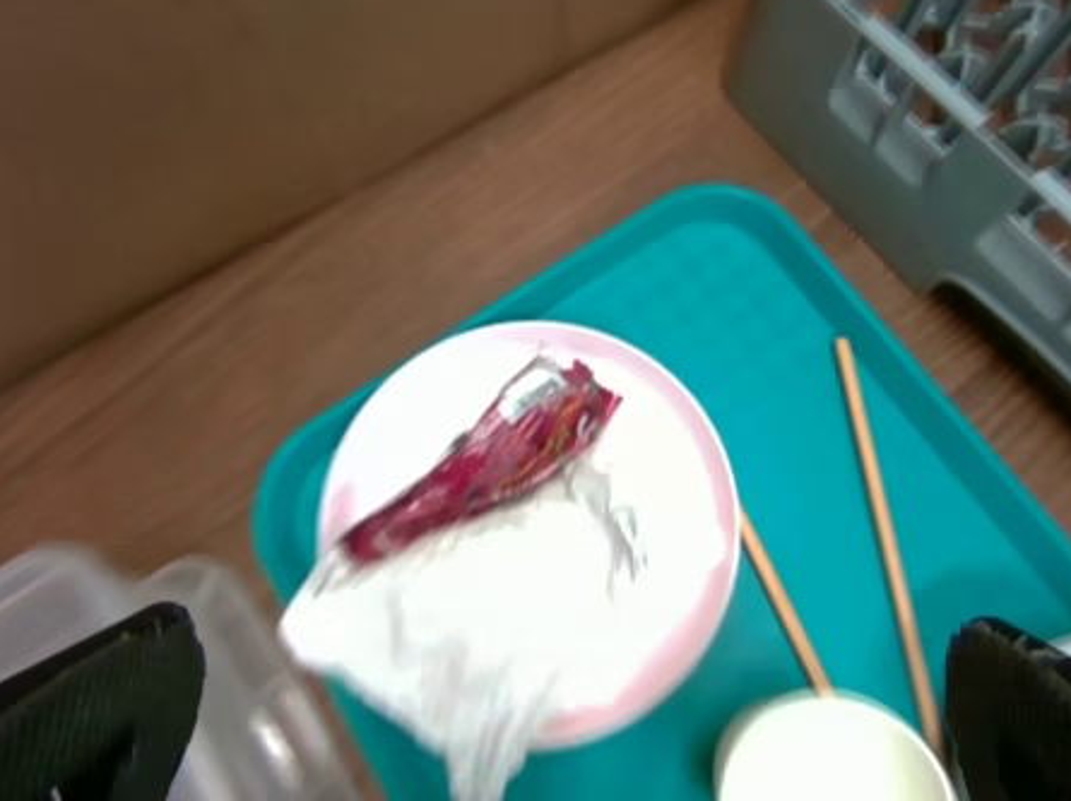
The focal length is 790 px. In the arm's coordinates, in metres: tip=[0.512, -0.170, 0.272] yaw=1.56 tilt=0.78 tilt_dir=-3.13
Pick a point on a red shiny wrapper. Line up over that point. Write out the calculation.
Red shiny wrapper: at (540, 426)
Where the gripper would land: (585, 638)
Offset right in the image: about -0.020 m
Offset up in the image: about 0.089 m
Image right, in the arm's axes = (cos(yaw), sin(yaw)) = (cos(1.56), sin(1.56)) = (0.011, 1.000)
Image up, in the arm's axes = (-sin(yaw), cos(yaw)) = (-1.000, 0.011)
Move = offset right * image right + offset up * image up = -0.020 * (0.011, 1.000) + 0.089 * (-1.000, 0.011) = (-0.089, -0.019) m
Target = tip + move = (0.512, -0.170) + (-0.089, -0.019) = (0.423, -0.189) m
Length of the move = sqrt((-0.089)^2 + (-0.019)^2) = 0.091 m
Lined up before the move (within 0.02 m)? 0.091 >= 0.02, so no
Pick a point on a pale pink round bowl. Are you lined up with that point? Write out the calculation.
Pale pink round bowl: at (374, 477)
Where the gripper would land: (585, 638)
Offset right in the image: about -0.097 m
Offset up in the image: about 0.068 m
Image right, in the arm's axes = (cos(yaw), sin(yaw)) = (cos(1.56), sin(1.56)) = (0.011, 1.000)
Image up, in the arm's axes = (-sin(yaw), cos(yaw)) = (-1.000, 0.011)
Move = offset right * image right + offset up * image up = -0.097 * (0.011, 1.000) + 0.068 * (-1.000, 0.011) = (-0.069, -0.096) m
Target = tip + move = (0.512, -0.170) + (-0.069, -0.096) = (0.443, -0.266) m
Length of the move = sqrt((-0.069)^2 + (-0.096)^2) = 0.118 m
Lined up (within 0.02 m)? 0.118 >= 0.02, so no
